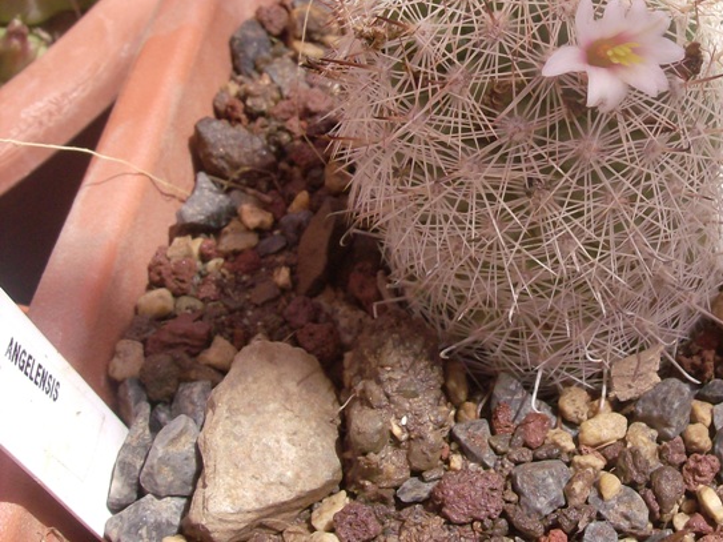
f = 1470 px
> Is the gray pebble near <131, 461> more than 50 centimetres from where the picture was taken? Return JSON.
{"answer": false}
> Along the viewing direction, how far away is the spot at <51, 197> in cm? Return JSON.
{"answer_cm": 27.5}
> what's the real distance the large gray stone near <172, 460> to the spot at <250, 414>
Use cm. Return JSON.
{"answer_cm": 1.4}
> In this picture, how far from the camera is the large gray stone near <172, 460> in cm? Return JSON.
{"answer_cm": 22.1}
